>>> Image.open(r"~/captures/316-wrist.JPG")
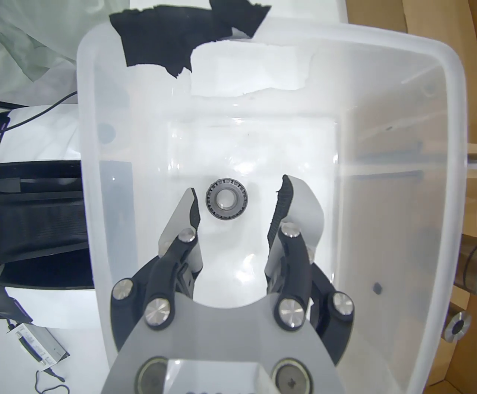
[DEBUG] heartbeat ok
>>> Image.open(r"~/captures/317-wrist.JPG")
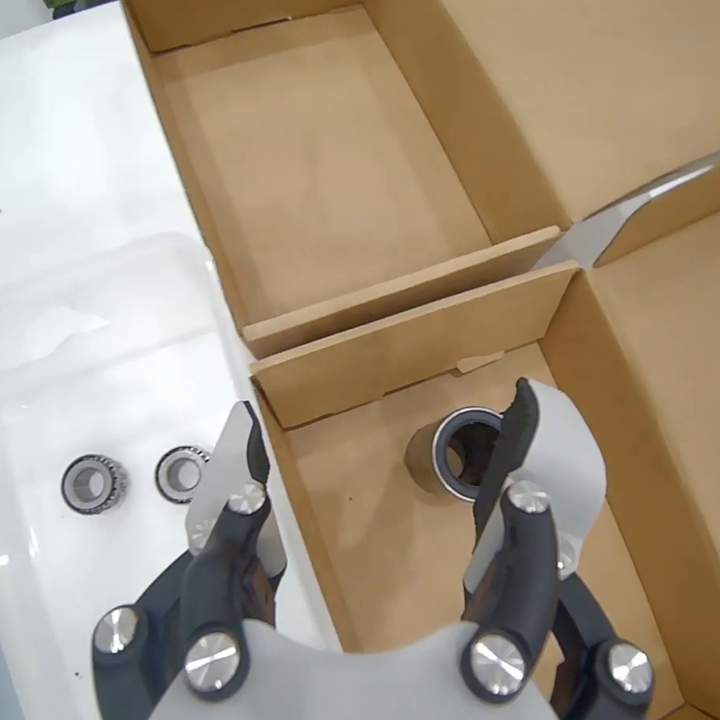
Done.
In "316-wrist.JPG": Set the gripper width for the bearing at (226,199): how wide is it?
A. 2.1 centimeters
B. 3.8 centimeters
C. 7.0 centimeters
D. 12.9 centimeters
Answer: B
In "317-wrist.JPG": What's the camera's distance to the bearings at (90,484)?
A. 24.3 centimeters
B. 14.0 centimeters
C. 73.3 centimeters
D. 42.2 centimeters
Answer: A
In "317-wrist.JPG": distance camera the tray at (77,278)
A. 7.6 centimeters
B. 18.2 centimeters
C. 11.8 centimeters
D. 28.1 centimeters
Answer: B
